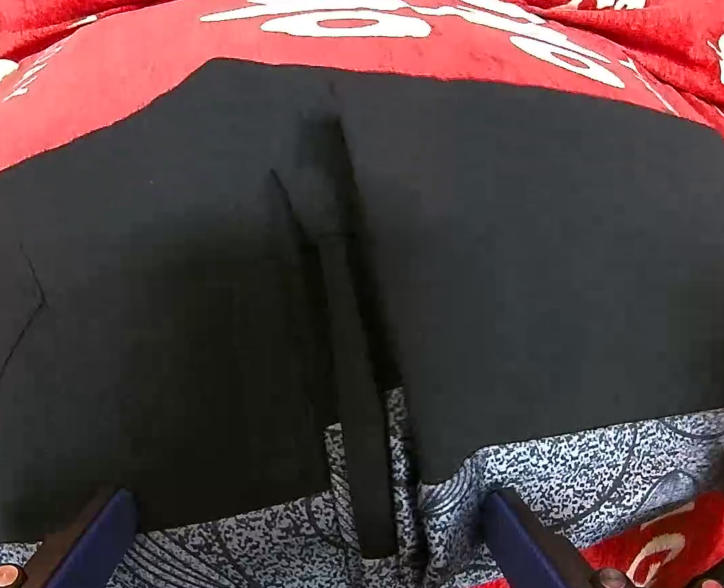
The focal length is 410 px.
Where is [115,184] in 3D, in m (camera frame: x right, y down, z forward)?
(-0.087, -0.044, 0.128)

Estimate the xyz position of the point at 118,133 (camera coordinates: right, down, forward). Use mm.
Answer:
(-95, -71, 140)

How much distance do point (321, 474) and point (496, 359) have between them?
0.182ft

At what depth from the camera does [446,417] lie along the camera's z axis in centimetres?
10.0

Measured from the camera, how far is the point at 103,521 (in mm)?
71

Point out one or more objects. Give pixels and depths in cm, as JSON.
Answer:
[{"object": "pants", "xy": [169, 314], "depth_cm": 11.0}]

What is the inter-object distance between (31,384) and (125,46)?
10.79 inches

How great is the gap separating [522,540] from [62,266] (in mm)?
156

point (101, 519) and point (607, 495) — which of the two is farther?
point (607, 495)

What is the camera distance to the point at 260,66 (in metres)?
0.16

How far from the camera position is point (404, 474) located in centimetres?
9.7

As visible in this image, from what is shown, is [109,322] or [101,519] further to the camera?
[109,322]

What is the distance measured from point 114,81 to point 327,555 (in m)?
0.28

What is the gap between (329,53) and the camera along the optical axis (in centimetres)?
22.4

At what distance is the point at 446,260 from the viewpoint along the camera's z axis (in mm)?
111

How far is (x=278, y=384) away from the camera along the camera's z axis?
10.6 cm

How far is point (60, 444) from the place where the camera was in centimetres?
9.1

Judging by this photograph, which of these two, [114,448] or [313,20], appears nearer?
[114,448]
